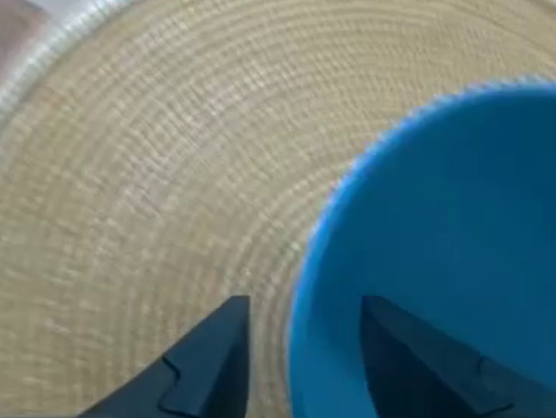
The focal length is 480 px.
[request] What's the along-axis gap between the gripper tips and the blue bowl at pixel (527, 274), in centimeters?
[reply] 3.7 centimeters.
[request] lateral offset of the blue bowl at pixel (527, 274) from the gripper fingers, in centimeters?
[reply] 6.9 centimeters to the right.
